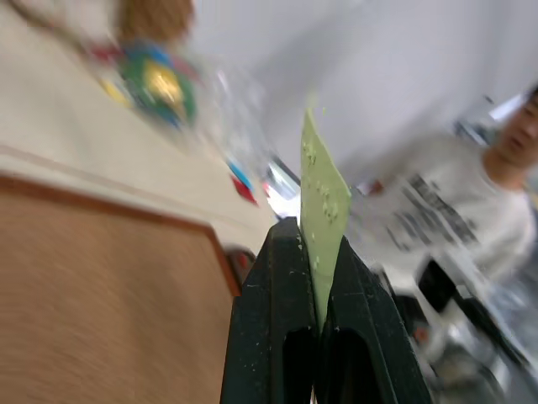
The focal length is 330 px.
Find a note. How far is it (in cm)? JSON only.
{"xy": [324, 189], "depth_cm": 6.8}
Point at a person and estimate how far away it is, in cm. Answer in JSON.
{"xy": [454, 210], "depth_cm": 95.0}
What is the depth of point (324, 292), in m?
0.07
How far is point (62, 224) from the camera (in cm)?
24.1
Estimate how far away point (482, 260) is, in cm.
95.2
